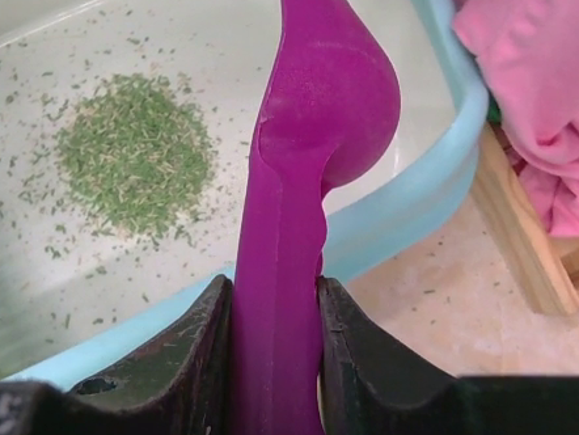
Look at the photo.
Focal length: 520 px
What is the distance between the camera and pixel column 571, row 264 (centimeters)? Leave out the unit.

42.8

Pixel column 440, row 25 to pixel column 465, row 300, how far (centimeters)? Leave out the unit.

23.9

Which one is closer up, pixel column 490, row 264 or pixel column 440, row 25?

pixel column 440, row 25

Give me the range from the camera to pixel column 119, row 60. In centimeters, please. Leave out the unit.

44.2

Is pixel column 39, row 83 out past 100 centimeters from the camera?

no

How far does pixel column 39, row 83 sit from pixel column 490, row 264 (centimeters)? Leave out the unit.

41.7

